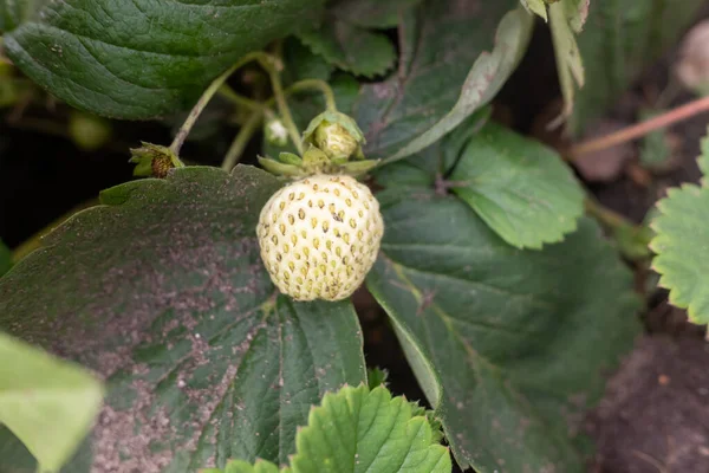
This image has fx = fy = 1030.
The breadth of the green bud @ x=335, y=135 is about 1.2 centimetres.
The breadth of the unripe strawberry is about 2.7 centimetres.
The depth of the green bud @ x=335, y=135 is 22.2 centimetres.
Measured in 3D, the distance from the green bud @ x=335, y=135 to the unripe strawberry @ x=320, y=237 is 2.6 centimetres.
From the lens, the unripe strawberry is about 20.8 centimetres away.
